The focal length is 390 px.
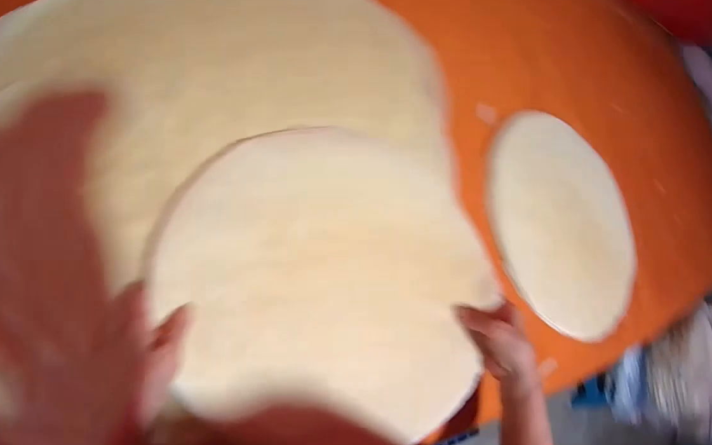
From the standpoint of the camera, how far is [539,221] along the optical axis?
0.564 metres

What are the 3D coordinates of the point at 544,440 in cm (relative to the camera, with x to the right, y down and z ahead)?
(21.3, 22.0, 33.6)

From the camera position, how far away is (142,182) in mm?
382

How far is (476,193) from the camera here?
0.538 m

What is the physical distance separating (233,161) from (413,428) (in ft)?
1.201

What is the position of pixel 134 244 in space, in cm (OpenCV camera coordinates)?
(-22.5, 1.7, 35.3)

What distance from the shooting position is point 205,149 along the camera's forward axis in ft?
1.373

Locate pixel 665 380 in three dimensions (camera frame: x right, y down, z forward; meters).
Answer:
(1.290, 0.553, 1.110)

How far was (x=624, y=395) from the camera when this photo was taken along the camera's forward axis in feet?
4.265

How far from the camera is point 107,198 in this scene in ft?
1.191

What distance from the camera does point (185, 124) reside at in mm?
420

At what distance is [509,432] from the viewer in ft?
1.184

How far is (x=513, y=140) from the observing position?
59.0cm

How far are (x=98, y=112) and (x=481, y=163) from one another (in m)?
0.524
